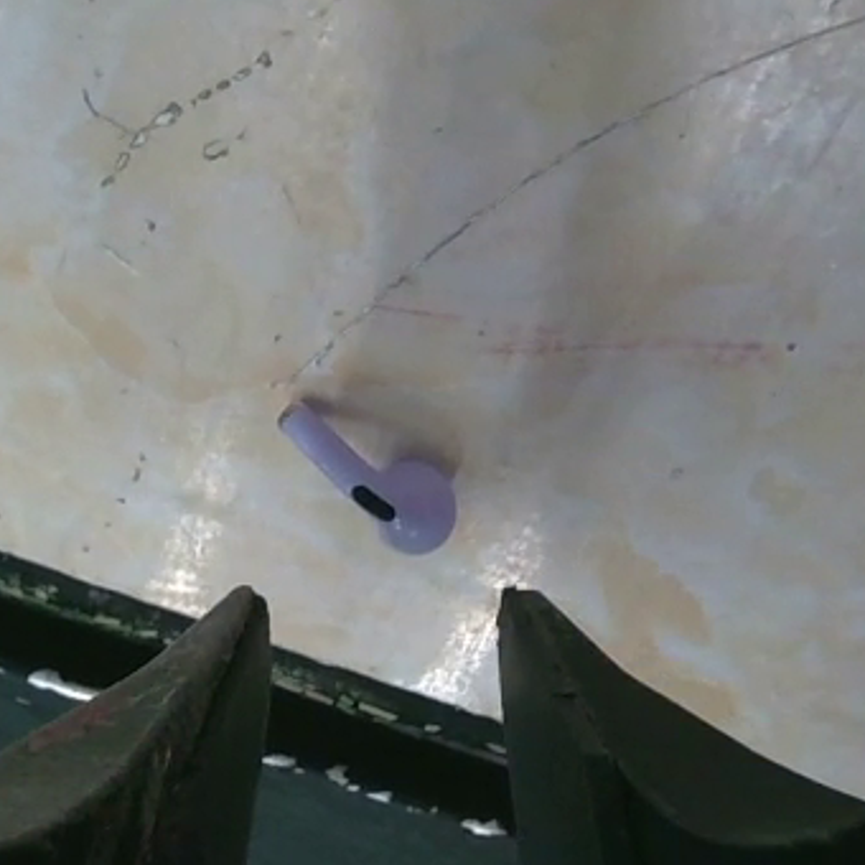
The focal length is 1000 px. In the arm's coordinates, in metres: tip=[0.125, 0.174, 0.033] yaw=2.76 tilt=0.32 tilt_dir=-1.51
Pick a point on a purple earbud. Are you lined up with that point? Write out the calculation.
Purple earbud: pixel (405, 497)
Going straight down, the gripper lands at: (405, 530)
Gap right in the picture ≈ 0.000 m
Gap up in the picture ≈ 0.005 m
Picture right, in the arm's axes = (cos(yaw), sin(yaw)) = (cos(2.76), sin(2.76)) = (-0.928, 0.372)
Picture up, in the arm's axes = (-sin(yaw), cos(yaw)) = (-0.372, -0.928)
Move = gap right × picture right + gap up × picture up = 0.000 × (-0.928, 0.372) + 0.005 × (-0.372, -0.928) = (-0.002, -0.005) m
Target = tip + move = (0.125, 0.174) + (-0.002, -0.005) = (0.123, 0.169) m
Length of the move = √((-0.002)² + (-0.005)²) = 0.005 m
Lined up (within 0.02 m)? 0.005 < 0.02, so yes
